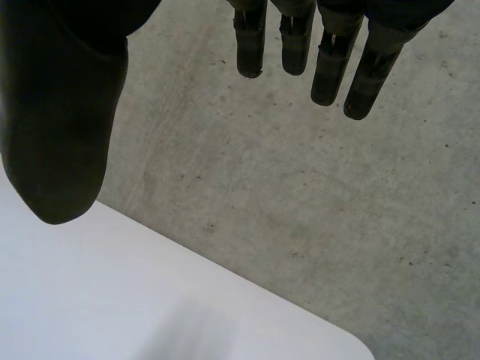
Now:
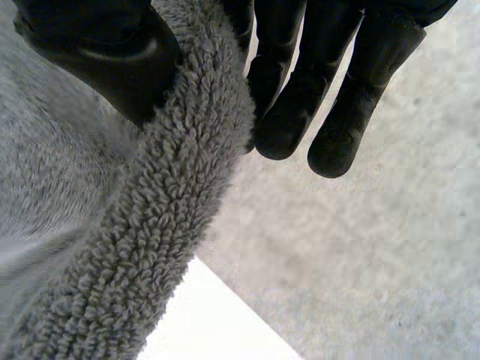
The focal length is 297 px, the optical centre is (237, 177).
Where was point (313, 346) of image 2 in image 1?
[336, 307]
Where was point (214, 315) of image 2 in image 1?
[236, 307]
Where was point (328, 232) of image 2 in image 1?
[327, 194]
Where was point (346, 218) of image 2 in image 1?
[340, 176]
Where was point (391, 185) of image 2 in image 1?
[377, 133]
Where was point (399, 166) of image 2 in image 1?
[381, 113]
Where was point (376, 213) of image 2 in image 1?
[368, 163]
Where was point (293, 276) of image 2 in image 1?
[302, 246]
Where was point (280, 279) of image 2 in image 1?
[289, 252]
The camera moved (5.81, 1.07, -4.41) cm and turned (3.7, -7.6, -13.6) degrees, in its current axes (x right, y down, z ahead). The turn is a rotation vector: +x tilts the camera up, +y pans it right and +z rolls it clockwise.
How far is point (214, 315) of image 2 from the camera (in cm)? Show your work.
In image 1: (236, 307)
Lens distortion: small
Corrected for the turn = (236, 307) rotated by (-3.7, 7.6, 13.6) degrees = (242, 331)
Parallax in x = 242 - 214 = 28 px
Pixels from centre = 242 - 237 = 5 px
Depth = (focal length * move right - pixels from centre * move ahead) / parallax = (297 * 5.81 - 5 * (-4.41)) / 28 = (1725.57 - (-22.05)) / 28 = 1747.62 / 28 = 62.4 cm
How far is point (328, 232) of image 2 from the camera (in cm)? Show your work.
In image 1: (327, 194)
Lens distortion: small
Corrected for the turn = (327, 194) rotated by (-3.7, 7.6, 13.6) degrees = (363, 241)
Parallax in x = 363 - 328 = 35 px
Pixels from centre = 363 - 237 = 126 px
Depth = (focal length * move right - pixels from centre * move ahead) / parallax = (297 * 5.81 - 126 * (-4.41)) / 35 = (1725.57 - (-555.66)) / 35 = 2281.23 / 35 = 65.2 cm
